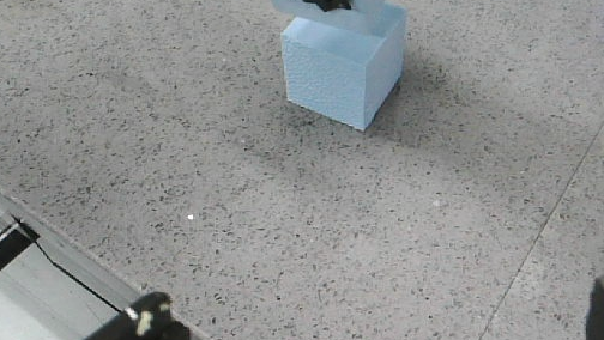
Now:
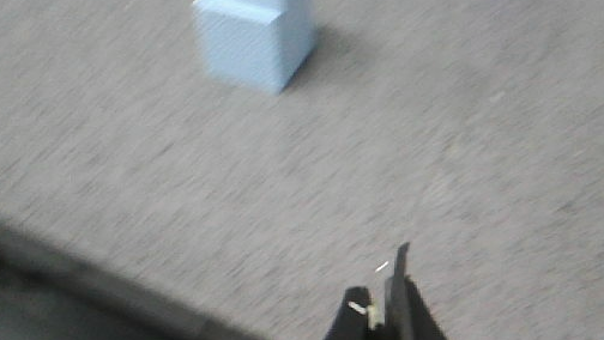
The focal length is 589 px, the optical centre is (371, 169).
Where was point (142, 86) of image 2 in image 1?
[219, 109]
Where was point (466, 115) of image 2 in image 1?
[567, 184]
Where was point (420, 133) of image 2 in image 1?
[512, 201]
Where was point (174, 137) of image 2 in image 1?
[249, 176]
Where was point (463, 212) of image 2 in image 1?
[555, 312]
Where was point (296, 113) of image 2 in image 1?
[379, 159]
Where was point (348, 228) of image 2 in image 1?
[426, 315]
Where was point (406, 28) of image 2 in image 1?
[507, 61]
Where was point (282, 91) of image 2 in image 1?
[365, 131]
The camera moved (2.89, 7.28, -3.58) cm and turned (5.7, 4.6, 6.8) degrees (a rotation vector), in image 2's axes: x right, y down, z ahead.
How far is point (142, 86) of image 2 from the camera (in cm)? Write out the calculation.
Match in image 1: (219, 109)
Lens distortion: small
Corrected for the turn = (219, 109) rotated by (-5.7, -4.6, -6.8) degrees = (165, 189)
Disparity in y = 189 - 86 = 103 px
Pixels from centre = 189 - 169 = 20 px
Depth = (focal length * move down - pixels from centre * move ahead) / disparity = (589 * 7.28 - 20 * (-3.58)) / 103 = (4287.92 - (-71.6)) / 103 = 4359.52 / 103 = 42.3 cm
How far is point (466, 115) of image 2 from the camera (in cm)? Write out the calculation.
Match in image 1: (567, 184)
Lens distortion: small
Corrected for the turn = (567, 184) rotated by (-5.7, -4.6, -6.8) degrees = (521, 222)
Disparity in y = 222 - 115 = 107 px
Pixels from centre = 222 - 169 = 53 px
Depth = (focal length * move down - pixels from centre * move ahead) / disparity = (589 * 7.28 - 53 * (-3.58)) / 107 = (4287.92 - (-189.74)) / 107 = 4477.66 / 107 = 41.8 cm
